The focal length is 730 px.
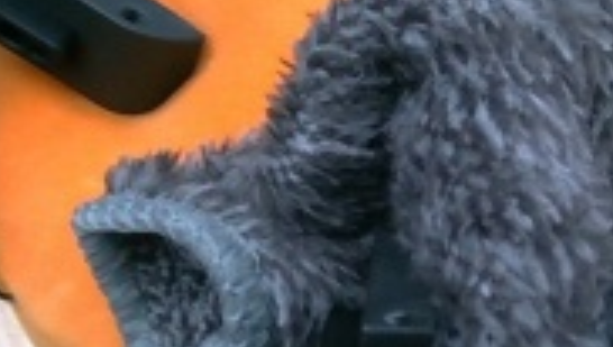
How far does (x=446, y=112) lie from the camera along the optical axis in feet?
0.259

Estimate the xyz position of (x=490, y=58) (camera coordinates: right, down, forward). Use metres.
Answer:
(0.020, -0.013, 0.079)

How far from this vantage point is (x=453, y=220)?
0.250ft

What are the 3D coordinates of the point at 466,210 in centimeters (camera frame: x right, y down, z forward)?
(1.7, 0.4, 7.5)

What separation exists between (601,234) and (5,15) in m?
0.093

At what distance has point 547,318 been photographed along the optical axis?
0.069m

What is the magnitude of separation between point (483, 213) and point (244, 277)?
0.032m

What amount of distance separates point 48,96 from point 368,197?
9.5cm

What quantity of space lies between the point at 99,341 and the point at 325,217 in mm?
54

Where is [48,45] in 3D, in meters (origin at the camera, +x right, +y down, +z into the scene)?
(-0.037, -0.019, 0.116)

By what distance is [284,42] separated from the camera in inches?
5.60

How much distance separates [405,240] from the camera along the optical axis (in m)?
0.082

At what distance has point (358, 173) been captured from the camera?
0.303 feet

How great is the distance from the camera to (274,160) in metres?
0.098

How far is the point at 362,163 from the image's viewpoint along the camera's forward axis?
91mm

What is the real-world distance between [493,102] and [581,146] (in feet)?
0.037

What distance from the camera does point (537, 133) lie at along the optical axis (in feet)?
0.249
